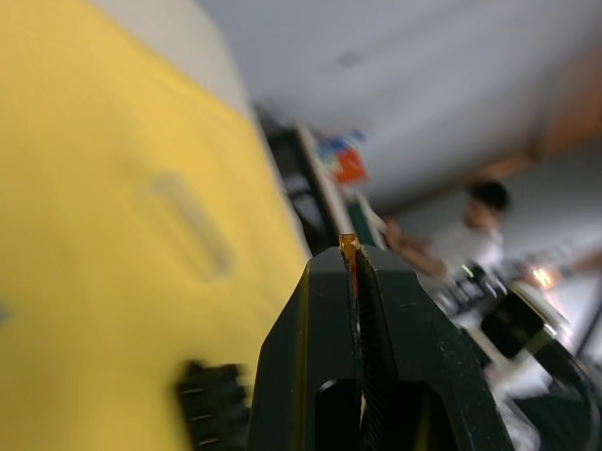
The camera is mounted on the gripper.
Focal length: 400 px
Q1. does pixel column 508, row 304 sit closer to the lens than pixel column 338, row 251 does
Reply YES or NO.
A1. NO

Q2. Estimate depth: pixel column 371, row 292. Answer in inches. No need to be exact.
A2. 3 in

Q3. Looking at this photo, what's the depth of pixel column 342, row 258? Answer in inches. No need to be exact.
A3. 3 in

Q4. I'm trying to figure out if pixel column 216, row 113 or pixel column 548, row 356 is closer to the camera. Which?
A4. pixel column 548, row 356

